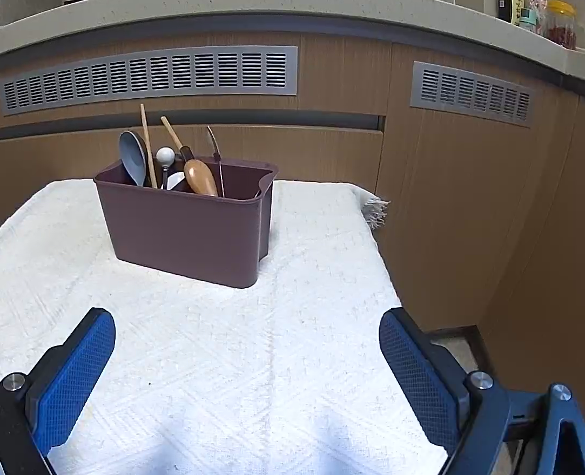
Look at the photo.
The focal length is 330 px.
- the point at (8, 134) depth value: 481 mm
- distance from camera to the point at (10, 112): 448 mm
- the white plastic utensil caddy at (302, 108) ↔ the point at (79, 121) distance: no white plastic utensil caddy in view
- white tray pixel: white tray not visible
